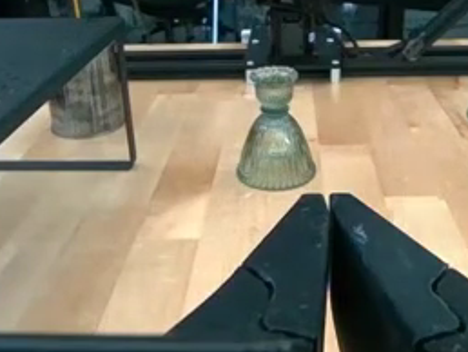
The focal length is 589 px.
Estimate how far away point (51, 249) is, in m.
0.42
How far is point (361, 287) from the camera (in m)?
0.08
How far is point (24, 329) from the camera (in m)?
0.35
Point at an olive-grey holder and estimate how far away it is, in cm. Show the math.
Location: (276, 131)
Edge pixels: (275, 65), (275, 189)
Span in pixels = 189 - 65 = 124 px
Real span ≈ 10.4 cm
Distance = focal length * real span / span in pixels = 589 * 10.4 / 124 = 49.4 cm
